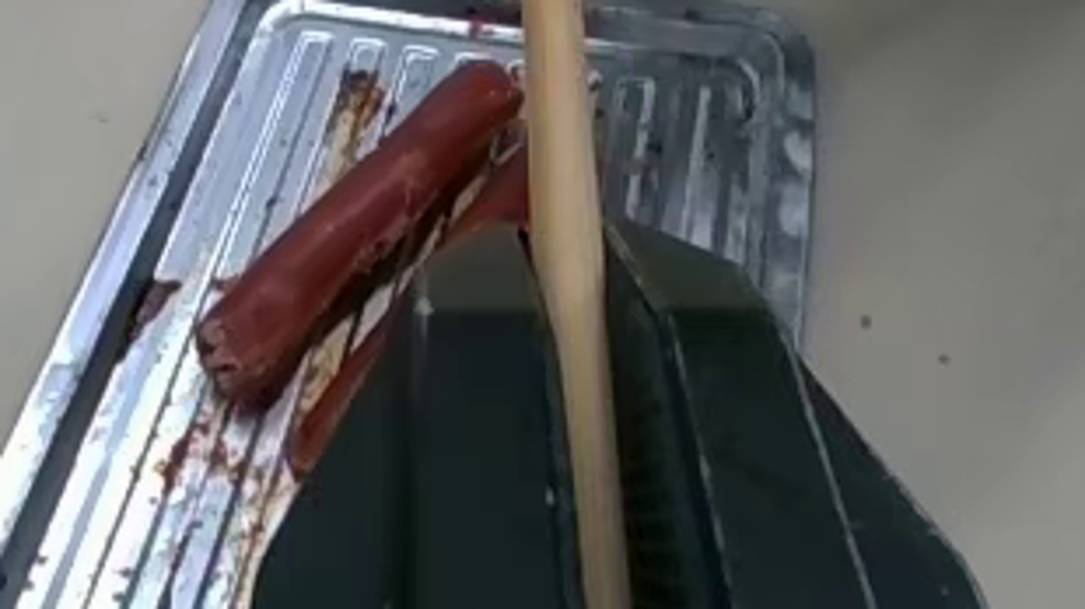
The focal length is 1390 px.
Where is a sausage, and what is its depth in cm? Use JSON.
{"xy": [271, 313], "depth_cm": 25.2}
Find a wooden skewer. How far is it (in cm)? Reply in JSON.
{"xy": [558, 113], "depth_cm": 9.4}
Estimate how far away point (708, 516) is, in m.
0.065
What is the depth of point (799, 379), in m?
0.073
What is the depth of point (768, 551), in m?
0.064
